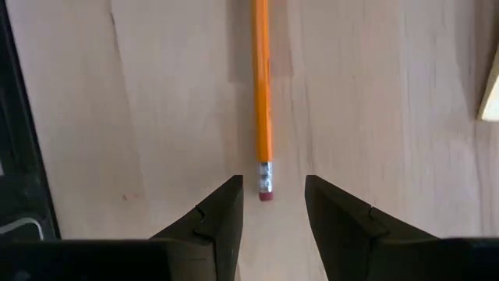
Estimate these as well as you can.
Q1. Distance of the orange pencil @ (x=260, y=12) from the lens?
A1. Around 4.3 in

Q2. Quick one: lateral offset from the jaws to the orange pencil @ (x=260, y=12)?
A2. Left by 0.3 in

Q3. How far should the fingers shift up or down, in the wrist frame, to be in line with the orange pencil @ (x=260, y=12)?
A3. Up by 2.7 in

